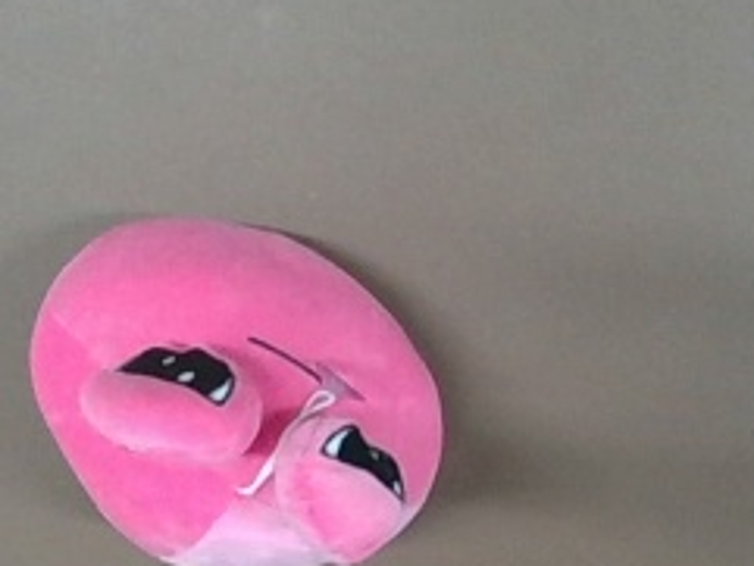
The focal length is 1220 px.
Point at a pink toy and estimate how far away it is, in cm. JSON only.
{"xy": [236, 401], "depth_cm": 42.6}
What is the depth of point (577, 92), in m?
0.55
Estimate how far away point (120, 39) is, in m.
0.55
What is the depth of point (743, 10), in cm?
53.8
